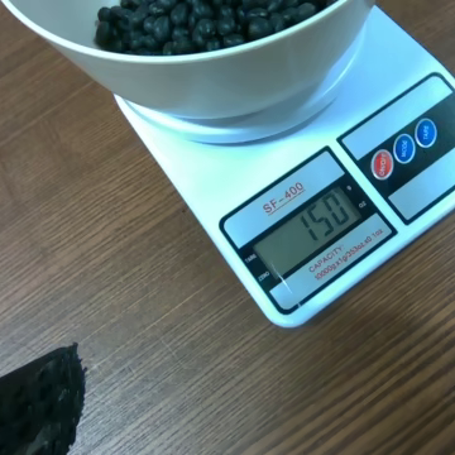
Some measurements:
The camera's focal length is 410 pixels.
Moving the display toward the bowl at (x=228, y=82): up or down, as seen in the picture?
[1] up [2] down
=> [1] up
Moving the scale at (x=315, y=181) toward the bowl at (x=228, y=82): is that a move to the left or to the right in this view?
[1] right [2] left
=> [2] left
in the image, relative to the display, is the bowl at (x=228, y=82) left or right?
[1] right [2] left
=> [2] left
